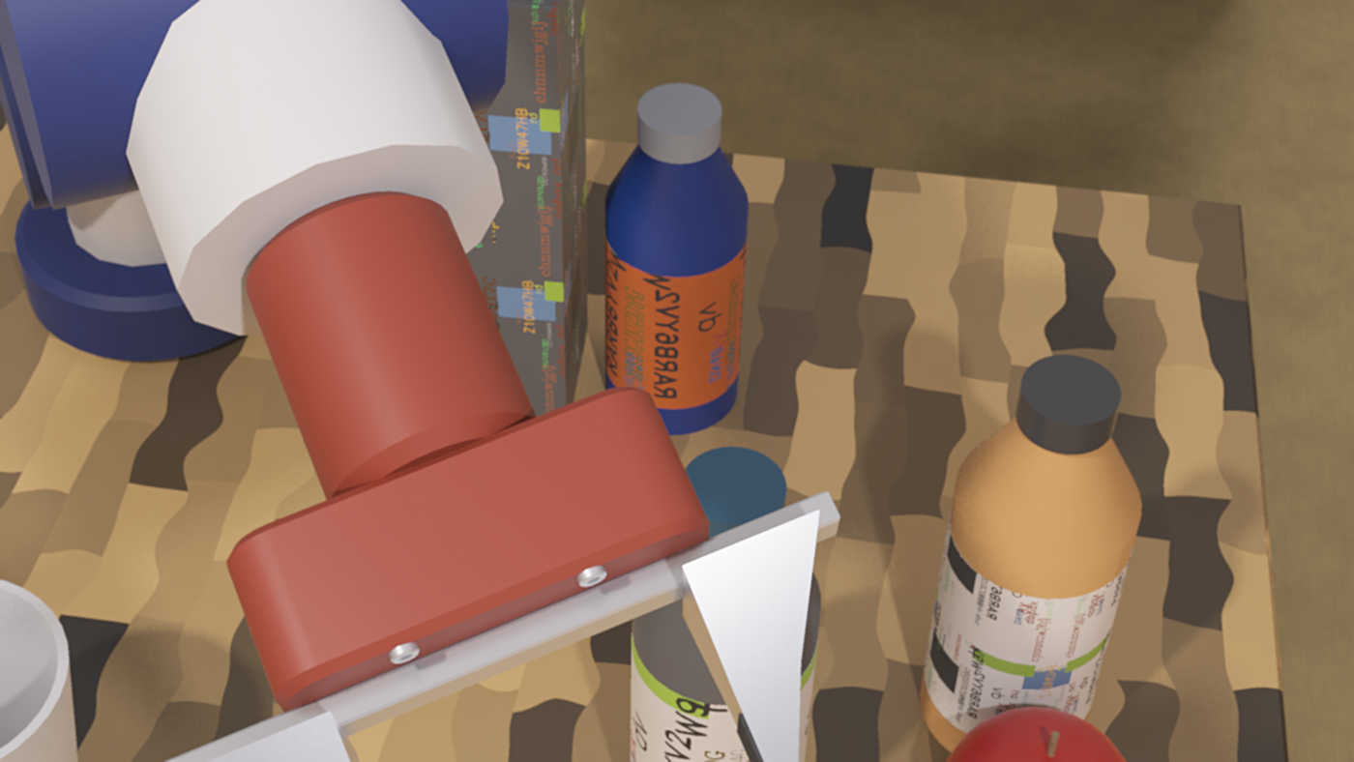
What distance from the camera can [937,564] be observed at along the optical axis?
0.798 metres

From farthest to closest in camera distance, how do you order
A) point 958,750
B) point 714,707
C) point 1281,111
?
point 1281,111
point 958,750
point 714,707

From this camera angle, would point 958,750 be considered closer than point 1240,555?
Yes

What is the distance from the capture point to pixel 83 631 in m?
0.766

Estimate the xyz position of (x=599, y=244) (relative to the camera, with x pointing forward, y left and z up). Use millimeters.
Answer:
(922, 34, 59)

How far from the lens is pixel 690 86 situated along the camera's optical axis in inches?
30.35

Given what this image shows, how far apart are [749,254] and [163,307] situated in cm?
24.7

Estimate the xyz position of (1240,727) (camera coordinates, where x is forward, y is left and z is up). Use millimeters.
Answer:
(747, -197, -121)

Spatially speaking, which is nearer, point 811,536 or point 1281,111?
point 811,536

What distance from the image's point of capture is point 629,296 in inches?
31.40

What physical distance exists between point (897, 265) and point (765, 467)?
32.4 cm

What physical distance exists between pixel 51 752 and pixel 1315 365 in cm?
132.9

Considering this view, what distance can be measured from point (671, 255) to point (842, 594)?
0.458 feet

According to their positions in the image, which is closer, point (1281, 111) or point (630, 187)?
point (630, 187)

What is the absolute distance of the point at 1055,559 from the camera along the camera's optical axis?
65.4 cm

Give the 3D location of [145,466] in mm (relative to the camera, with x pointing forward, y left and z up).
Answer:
(824, 205, -33)

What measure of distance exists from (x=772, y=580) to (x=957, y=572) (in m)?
0.332

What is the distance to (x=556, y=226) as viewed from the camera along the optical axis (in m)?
0.762

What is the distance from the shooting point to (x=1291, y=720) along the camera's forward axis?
58.85 inches

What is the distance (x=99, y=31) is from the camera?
0.380m

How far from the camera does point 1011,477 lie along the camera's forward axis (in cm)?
65.4

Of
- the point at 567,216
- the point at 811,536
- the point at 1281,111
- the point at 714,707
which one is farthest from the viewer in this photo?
the point at 1281,111

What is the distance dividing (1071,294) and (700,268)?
7.93 inches
